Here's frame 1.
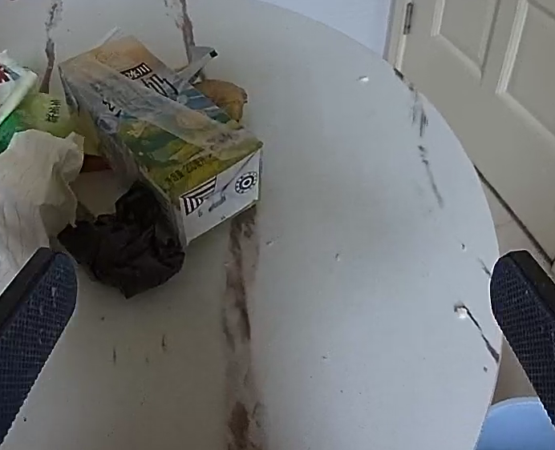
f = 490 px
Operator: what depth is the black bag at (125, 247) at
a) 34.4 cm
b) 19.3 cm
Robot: b)
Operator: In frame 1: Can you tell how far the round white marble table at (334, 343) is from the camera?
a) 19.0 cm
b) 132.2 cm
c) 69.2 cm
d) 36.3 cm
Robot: a)
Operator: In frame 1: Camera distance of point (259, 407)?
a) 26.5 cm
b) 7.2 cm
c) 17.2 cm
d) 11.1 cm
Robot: c)
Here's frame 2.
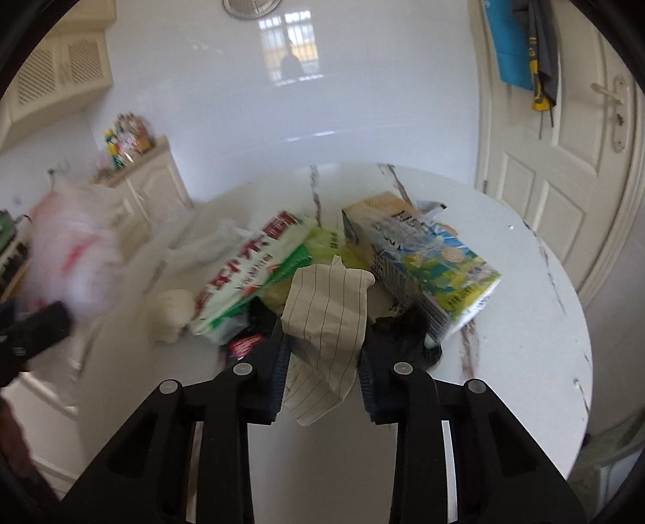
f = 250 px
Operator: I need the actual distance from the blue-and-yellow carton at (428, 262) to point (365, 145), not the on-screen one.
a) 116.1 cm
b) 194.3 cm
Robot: a)
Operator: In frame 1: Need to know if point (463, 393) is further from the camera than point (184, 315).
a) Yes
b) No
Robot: b)
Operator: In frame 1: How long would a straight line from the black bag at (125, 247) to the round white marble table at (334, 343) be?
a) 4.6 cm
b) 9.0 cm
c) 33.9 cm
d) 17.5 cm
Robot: b)
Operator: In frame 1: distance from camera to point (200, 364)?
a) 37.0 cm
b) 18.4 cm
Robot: b)
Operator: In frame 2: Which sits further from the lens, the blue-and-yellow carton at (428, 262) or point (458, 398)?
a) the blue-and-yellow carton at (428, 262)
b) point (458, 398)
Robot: a)
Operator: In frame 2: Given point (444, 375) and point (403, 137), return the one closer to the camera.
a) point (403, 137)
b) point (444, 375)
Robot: b)
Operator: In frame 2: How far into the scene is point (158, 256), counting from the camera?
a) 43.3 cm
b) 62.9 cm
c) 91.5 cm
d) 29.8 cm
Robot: d)
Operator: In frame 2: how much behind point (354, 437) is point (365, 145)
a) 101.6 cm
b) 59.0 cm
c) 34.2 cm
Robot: a)
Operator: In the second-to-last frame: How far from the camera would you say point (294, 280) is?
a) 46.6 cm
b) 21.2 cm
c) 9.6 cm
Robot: b)
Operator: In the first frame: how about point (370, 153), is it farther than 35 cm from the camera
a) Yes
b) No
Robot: b)
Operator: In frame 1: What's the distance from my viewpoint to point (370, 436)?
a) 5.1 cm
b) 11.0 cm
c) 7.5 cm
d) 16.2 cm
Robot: d)
